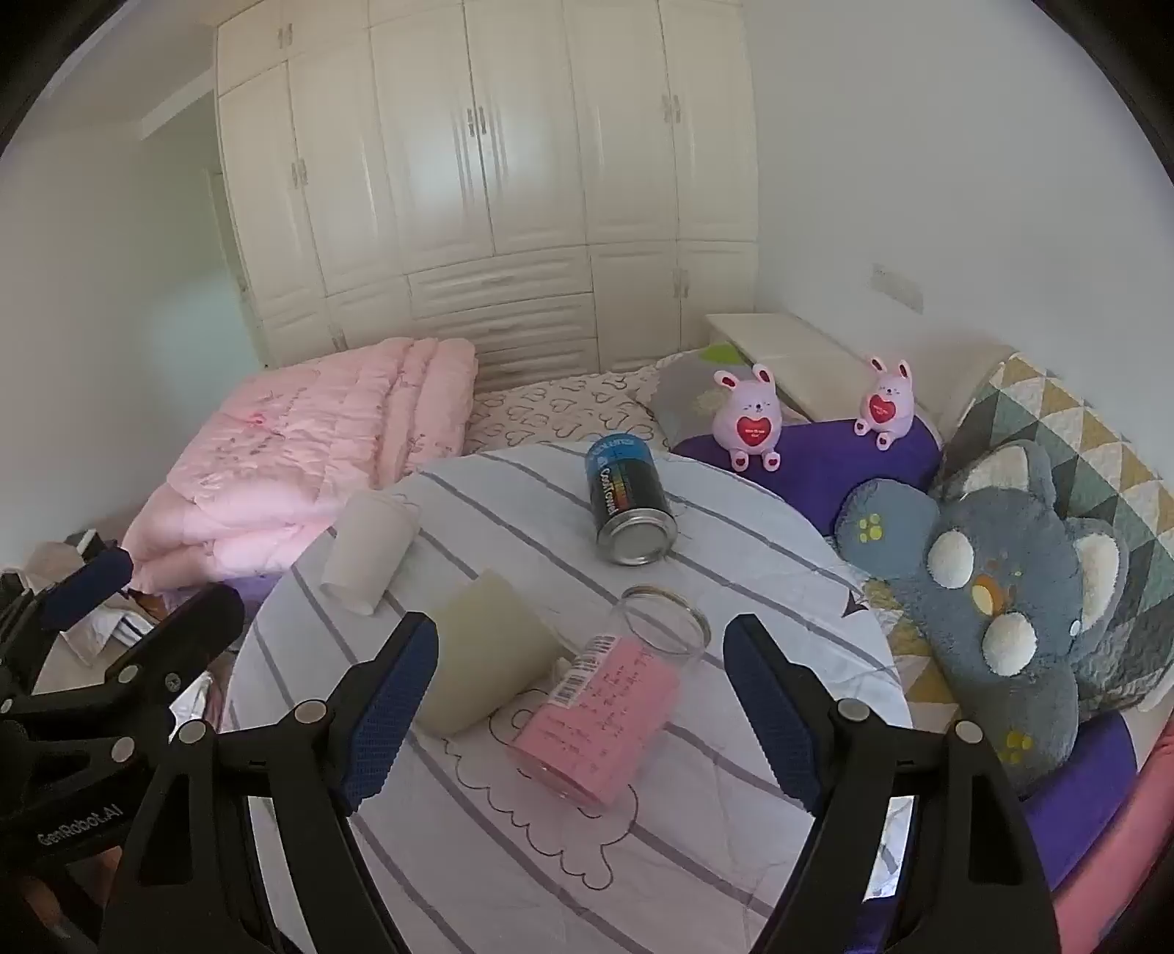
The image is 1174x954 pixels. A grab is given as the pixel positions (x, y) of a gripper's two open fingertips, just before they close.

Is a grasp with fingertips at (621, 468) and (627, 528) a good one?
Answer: No

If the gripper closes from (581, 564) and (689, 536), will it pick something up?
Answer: No

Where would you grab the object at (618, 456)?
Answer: [[578, 501], [669, 490]]

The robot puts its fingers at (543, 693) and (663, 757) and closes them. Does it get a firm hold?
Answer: Yes

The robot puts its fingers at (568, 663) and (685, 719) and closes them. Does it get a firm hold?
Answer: Yes

